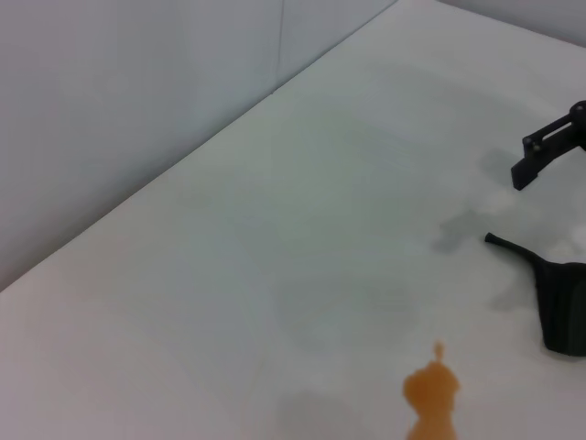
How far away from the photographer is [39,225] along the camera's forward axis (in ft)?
1.413

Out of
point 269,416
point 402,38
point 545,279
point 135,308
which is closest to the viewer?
point 269,416

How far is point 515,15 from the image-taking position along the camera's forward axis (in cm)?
81.7

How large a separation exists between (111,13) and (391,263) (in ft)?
0.930

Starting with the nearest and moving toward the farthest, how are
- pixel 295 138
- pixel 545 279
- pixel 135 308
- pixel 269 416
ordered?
pixel 269 416 → pixel 135 308 → pixel 545 279 → pixel 295 138

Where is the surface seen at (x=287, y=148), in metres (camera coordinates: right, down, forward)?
(0.000, -0.074, 0.561)

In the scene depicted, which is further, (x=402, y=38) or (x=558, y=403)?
(x=402, y=38)

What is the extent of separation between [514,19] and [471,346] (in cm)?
59.9

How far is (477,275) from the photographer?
46.1 cm

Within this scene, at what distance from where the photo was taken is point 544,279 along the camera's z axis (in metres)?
0.457

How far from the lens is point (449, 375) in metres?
0.392

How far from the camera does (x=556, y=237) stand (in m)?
0.501

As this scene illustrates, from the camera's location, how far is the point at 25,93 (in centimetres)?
36.3

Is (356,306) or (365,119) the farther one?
(365,119)

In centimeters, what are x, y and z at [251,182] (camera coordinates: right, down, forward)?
(-3.3, -3.7, 51.8)

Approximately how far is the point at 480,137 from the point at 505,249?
0.165m

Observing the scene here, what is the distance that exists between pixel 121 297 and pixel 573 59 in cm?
67.1

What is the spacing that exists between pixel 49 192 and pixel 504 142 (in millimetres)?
452

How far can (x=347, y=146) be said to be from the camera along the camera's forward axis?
1.878ft

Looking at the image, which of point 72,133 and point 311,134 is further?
point 311,134

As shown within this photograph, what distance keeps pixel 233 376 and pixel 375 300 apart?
126 mm

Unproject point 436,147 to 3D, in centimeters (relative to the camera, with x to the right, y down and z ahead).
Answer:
(15.6, -7.9, 58.5)

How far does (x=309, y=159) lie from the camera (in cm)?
55.2
